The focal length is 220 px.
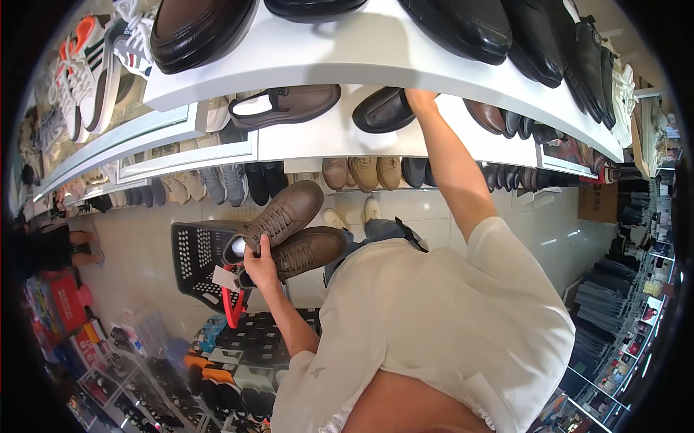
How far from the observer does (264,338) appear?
3.482 feet

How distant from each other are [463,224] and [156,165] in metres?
0.92

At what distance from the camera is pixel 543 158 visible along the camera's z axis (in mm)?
610

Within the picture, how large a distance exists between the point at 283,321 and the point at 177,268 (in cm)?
83.5

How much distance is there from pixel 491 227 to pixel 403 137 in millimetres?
354

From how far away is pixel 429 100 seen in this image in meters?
0.34

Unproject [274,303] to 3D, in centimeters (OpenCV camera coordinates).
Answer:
(-15.2, 18.1, 40.7)

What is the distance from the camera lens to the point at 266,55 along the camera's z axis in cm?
12.7

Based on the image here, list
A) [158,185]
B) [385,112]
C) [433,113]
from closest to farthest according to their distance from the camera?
1. [433,113]
2. [385,112]
3. [158,185]

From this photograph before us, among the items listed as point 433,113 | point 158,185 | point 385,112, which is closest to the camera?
point 433,113

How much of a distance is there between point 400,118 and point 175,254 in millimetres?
1105

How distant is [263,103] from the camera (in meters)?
0.43

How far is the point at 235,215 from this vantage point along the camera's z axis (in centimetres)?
129.1

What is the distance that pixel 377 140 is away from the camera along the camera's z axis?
539 millimetres

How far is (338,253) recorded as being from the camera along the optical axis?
1.731 feet

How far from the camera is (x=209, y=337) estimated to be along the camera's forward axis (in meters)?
1.03

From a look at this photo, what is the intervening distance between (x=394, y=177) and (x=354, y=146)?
373 mm

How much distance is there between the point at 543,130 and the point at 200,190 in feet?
5.05

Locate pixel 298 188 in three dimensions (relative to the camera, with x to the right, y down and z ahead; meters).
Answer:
(-0.113, -0.058, 0.485)

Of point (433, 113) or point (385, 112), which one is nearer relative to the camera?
point (433, 113)

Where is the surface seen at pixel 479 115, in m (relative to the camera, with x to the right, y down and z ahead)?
(0.391, -0.296, 0.539)

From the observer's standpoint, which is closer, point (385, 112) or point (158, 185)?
point (385, 112)
